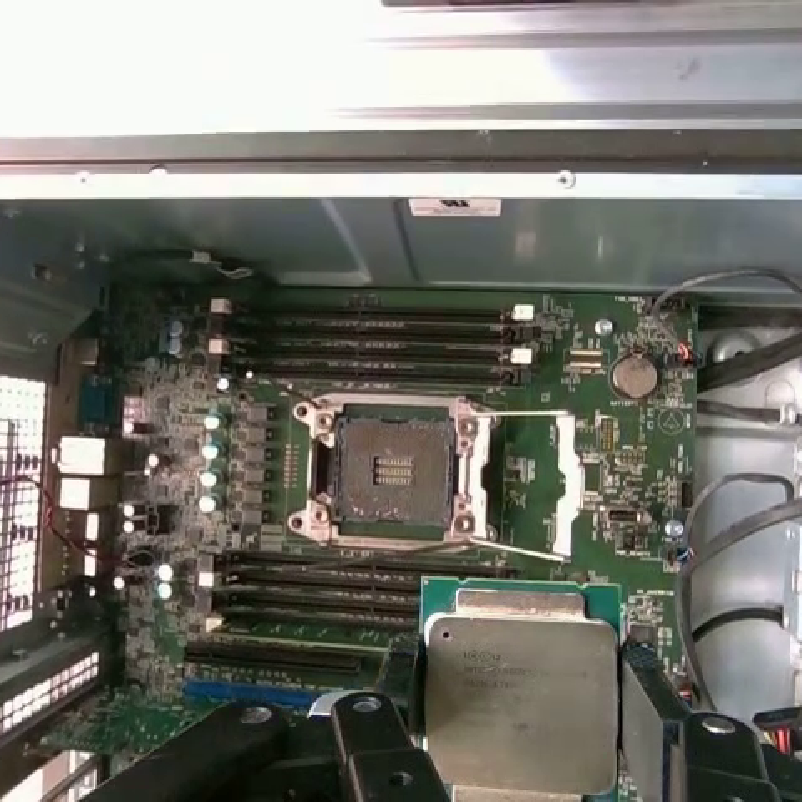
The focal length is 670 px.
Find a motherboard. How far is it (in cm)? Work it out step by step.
Location: (343, 446)
Endpoints: (117, 517), (682, 535)
Size in pixels = √((682 − 117)² + (535 − 517)²) = 565 px
Real size ≈ 28.1 cm
Distance = focal length × real size / size in pixels = 670 × 28.1 / 565 = 33.3 cm
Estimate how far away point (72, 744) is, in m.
0.275
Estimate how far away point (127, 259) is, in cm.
30.2
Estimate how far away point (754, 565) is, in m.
0.319
